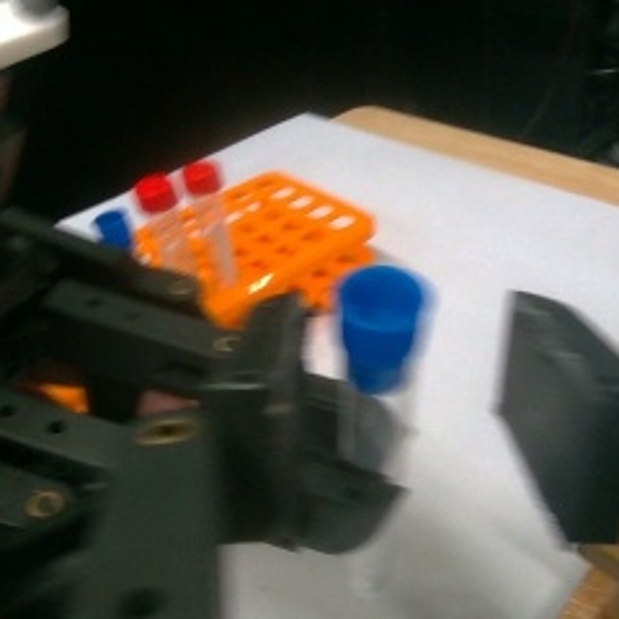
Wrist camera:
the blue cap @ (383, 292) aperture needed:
1.3 centimetres
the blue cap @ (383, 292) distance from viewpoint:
9.9 centimetres
